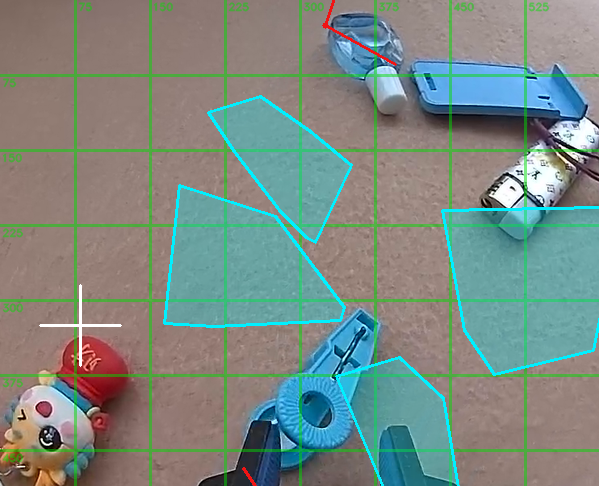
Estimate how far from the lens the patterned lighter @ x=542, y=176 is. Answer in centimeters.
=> 17.6cm
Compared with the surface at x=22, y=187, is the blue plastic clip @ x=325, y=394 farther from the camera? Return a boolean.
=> false
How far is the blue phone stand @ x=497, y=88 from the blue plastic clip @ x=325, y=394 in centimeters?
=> 15.8cm
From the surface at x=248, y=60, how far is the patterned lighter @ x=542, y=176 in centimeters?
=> 13.3cm
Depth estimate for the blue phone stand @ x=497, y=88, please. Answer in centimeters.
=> 20.0cm
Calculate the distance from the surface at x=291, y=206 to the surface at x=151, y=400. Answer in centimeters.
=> 8.1cm
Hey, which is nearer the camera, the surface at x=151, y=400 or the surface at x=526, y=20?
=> the surface at x=151, y=400
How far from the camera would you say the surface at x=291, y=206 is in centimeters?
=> 17.4cm
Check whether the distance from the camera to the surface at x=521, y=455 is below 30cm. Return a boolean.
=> true
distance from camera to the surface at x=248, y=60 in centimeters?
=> 21.1cm
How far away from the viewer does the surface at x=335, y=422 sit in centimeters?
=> 11.3cm
